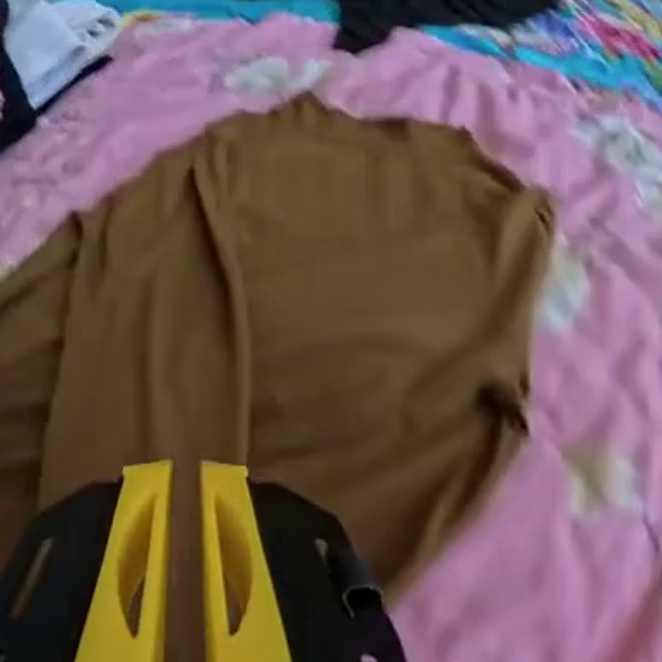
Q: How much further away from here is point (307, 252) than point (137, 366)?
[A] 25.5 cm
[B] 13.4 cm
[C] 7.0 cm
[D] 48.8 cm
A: C
